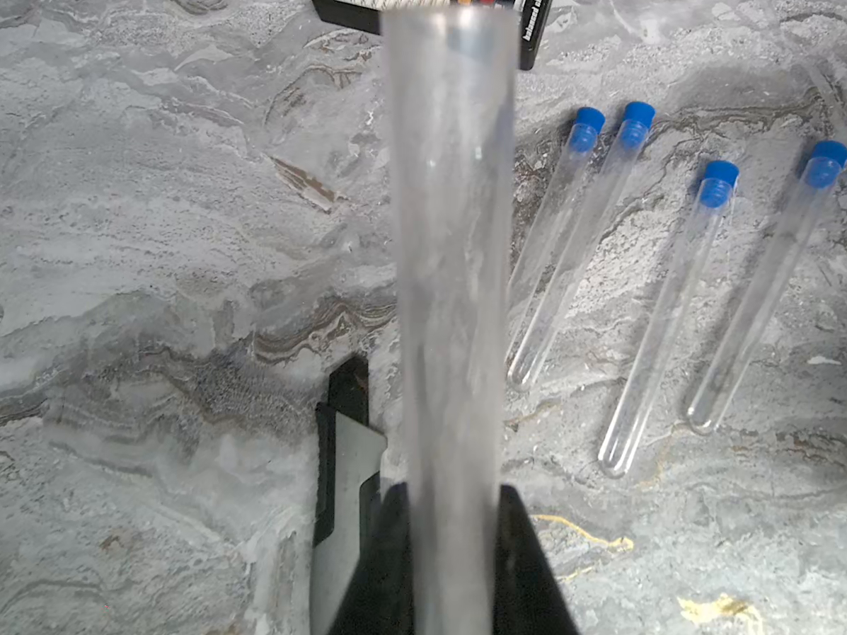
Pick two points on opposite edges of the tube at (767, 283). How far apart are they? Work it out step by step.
True size ≈ 15.8 cm
Opposite edges: (695, 430), (837, 142)
Apparent size = √((837 − 695)² + (430 − 142)²) = 321 px
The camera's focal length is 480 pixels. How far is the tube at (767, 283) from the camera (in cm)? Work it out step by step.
Depth = focal length × true size ÷ apparent size = 480 × 15.8 ÷ 321 = 23.6 cm
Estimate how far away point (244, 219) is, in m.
0.273
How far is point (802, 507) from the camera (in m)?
0.214
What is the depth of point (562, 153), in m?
0.270
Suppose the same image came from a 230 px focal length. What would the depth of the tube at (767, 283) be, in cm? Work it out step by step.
Depth = focal length × true size ÷ apparent size = 230 × 15.8 ÷ 321 = 11.3 cm
